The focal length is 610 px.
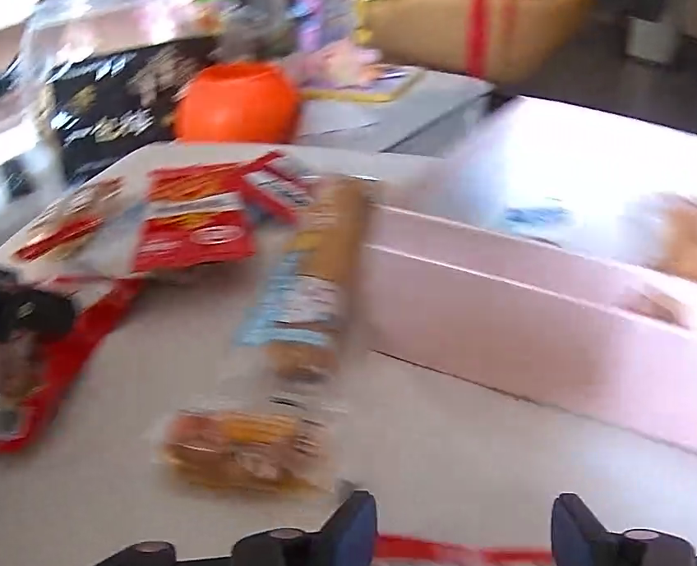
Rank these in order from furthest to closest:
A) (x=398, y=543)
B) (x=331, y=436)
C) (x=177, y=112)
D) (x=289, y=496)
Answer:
1. (x=177, y=112)
2. (x=331, y=436)
3. (x=289, y=496)
4. (x=398, y=543)

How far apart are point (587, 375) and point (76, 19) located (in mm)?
862

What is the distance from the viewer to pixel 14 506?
0.198 meters

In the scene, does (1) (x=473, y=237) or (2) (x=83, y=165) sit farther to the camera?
(2) (x=83, y=165)

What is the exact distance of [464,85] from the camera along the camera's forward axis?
114.9 centimetres

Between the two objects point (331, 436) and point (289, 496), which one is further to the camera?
point (331, 436)

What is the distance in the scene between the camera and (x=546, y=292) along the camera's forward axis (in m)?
0.207

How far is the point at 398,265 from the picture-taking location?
0.235 m

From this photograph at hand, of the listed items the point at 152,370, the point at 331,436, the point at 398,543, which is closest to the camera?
the point at 398,543

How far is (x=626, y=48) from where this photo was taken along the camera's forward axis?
354.6 cm

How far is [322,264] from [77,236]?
0.155m

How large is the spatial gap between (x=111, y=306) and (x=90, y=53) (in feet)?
2.137

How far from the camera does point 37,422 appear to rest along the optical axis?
227mm

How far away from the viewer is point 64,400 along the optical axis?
0.809 ft

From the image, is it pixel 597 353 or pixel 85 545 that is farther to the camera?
pixel 597 353

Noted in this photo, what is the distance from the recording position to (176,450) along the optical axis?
202 millimetres

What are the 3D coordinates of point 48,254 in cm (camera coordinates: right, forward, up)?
(-17.7, 33.2, 2.1)

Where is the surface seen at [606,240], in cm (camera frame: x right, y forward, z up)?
(15.2, 34.4, 2.8)

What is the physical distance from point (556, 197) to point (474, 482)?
238 millimetres

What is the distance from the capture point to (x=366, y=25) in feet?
5.974

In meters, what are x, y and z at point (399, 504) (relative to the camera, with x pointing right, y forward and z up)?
(0.016, 0.194, -0.073)

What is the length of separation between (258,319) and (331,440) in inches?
2.17

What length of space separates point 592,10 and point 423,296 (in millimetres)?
1850
